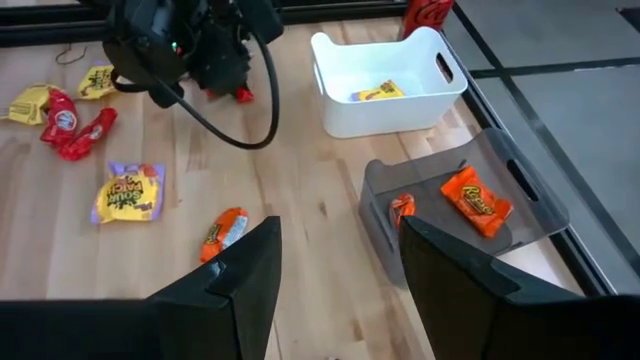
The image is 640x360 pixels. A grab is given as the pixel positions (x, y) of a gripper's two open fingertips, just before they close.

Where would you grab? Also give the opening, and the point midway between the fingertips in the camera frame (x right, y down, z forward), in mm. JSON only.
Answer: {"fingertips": [[127, 228], [139, 163]], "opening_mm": 89, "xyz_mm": [-222, 20, 391]}

